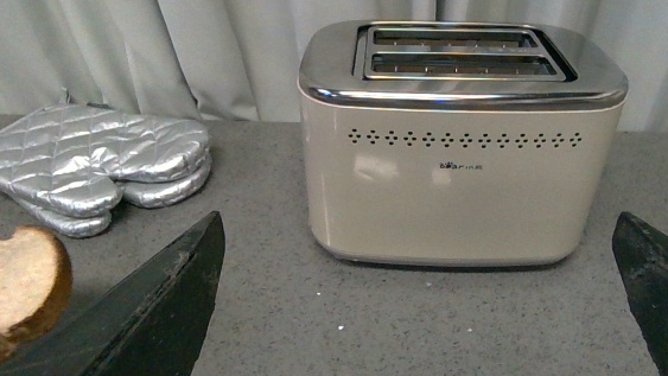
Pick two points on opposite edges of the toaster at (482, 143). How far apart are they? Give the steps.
Actual span ≈ 23.3 cm
Edge pixels: (304, 141), (609, 146)
Apparent span = √((609 − 304)² + (146 − 141)²) = 305 px
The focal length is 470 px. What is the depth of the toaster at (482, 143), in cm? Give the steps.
Depth = focal length × actual span / apparent span = 470 × 23.3 / 305 = 35.9 cm
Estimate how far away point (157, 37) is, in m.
0.570
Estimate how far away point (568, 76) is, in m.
0.359
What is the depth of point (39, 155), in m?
0.510
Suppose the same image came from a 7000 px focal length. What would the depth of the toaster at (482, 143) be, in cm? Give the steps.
Depth = focal length × actual span / apparent span = 7000 × 23.3 / 305 = 534.8 cm
